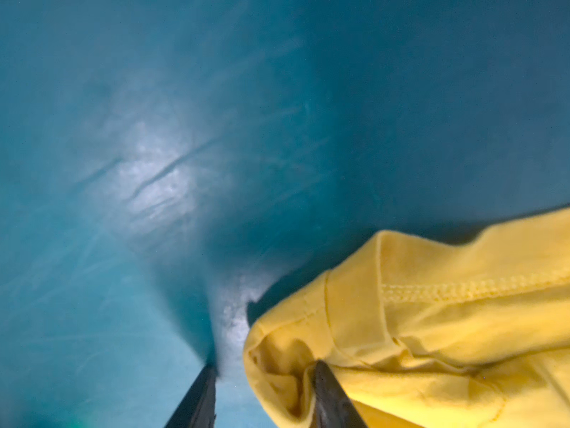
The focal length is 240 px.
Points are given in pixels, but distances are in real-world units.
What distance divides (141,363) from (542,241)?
5.44 inches

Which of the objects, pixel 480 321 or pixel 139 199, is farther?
pixel 480 321

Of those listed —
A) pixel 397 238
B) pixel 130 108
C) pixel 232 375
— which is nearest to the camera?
pixel 130 108

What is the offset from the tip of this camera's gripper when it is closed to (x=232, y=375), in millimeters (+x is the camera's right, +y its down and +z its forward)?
(-14, 6, 1)

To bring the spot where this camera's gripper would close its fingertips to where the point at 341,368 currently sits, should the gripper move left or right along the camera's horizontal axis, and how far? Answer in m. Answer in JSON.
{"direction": "right", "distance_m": 0.028}

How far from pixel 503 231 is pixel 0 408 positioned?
0.665 ft

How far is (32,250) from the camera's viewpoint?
0.199 feet

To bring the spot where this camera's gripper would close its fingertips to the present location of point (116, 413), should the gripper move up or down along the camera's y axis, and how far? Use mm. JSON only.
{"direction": "down", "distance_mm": 30}

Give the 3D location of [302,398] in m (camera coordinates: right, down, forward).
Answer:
(0.006, 0.060, 0.082)

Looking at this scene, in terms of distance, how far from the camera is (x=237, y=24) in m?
0.046

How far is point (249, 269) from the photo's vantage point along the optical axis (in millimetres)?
72

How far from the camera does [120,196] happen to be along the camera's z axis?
0.057 metres

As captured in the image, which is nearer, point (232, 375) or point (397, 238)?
point (397, 238)

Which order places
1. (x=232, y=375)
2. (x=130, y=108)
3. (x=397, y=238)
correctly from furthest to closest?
1. (x=232, y=375)
2. (x=397, y=238)
3. (x=130, y=108)

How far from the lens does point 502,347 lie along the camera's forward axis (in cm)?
8.8

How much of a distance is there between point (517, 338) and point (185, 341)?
0.378ft

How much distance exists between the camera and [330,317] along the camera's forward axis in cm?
7.5

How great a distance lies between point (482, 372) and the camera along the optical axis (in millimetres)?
93

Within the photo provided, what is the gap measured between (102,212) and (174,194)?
20 mm

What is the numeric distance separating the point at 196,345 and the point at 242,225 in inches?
1.97

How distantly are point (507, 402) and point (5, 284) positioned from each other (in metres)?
0.172

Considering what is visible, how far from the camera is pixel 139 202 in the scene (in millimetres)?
59

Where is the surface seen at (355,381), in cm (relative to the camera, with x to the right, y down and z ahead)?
(2.5, 5.6, 8.6)

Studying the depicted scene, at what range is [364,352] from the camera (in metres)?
0.078

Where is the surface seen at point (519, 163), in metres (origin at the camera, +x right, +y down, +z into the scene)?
(0.058, -0.012, 0.065)

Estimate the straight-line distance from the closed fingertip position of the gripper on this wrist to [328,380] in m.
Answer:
0.026
